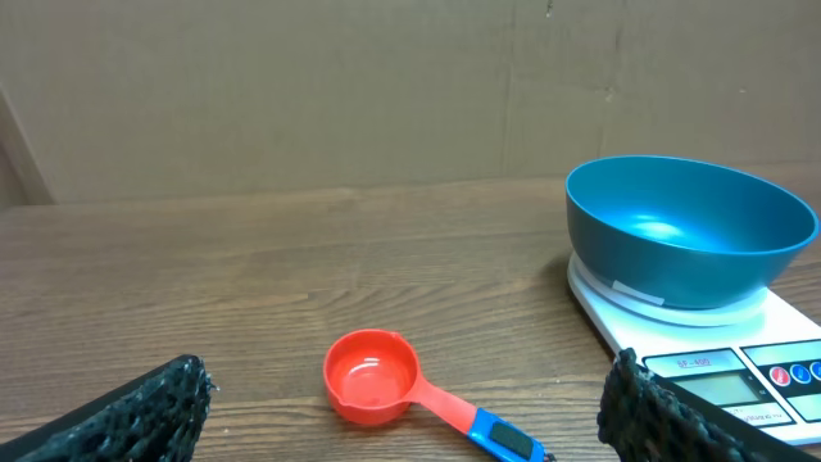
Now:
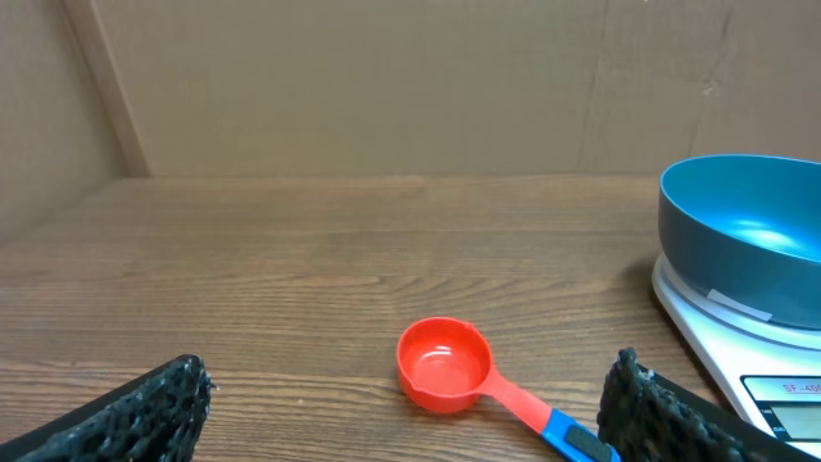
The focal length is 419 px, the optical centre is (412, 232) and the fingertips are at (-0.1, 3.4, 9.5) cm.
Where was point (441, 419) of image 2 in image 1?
[372, 431]
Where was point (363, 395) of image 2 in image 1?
[292, 417]
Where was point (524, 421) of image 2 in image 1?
[451, 424]
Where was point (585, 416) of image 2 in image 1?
[510, 412]
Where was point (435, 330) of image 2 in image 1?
[363, 343]
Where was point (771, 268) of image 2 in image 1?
[661, 258]
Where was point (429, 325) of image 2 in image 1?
[356, 338]
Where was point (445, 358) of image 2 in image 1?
[374, 370]
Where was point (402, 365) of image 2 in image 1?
[329, 381]
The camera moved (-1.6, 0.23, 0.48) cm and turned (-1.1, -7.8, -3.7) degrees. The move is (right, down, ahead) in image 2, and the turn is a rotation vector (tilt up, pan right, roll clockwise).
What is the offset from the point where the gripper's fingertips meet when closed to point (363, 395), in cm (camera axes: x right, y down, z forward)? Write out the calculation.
Match in image 1: (292, 417)
Lens distortion: small, but there's too little parallax to triangulate reliably
Depth by eye ≈ 28.7 cm
Right of the camera = (x − centre x) × depth / focal length = (363 − 412) × 28.7 / 419 = -3.4 cm
Down from the camera = (y − centre y) × depth / focal length = (395 − 232) × 28.7 / 419 = 11.2 cm
Offset = (right, down, depth) − fingertips = (-3.4, 11.2, 28.7) − (-0.1, 3.4, 9.5) = (-3.3, 7.8, 19.2) cm
Between the fingers? no
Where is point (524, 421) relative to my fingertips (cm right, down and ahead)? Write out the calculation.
Match in image 1: (451, 424)
Lens distortion: small
With the camera's turn undone = (451, 424) rotated by (1.1, 7.8, 3.7) degrees = (496, 422)
Disparity in x = 496 − 524 = -28 px
Pixels from centre = 496 − 412 = 84 px
Depth = (focal length × move right − pixels from centre × move ahead) / disparity = (419 × (-1.6) − 84 × 0.48) / (-28) = (-670.4 − 40.32) / (-28) = -710.72 / (-28) = 25.4 cm
Right of the camera = (x − centre x) × depth / focal length = (524 − 412) × 25.4 / 419 = 6.8 cm
Down from the camera = (y − centre y) × depth / focal length = (421 − 232) × 25.4 / 419 = 11.5 cm
Offset = (right, down, depth) − fingertips = (6.8, 11.5, 25.4) − (-0.1, 3.4, 9.5) = (6.9, 8.1, 15.9) cm
Between the fingers? no
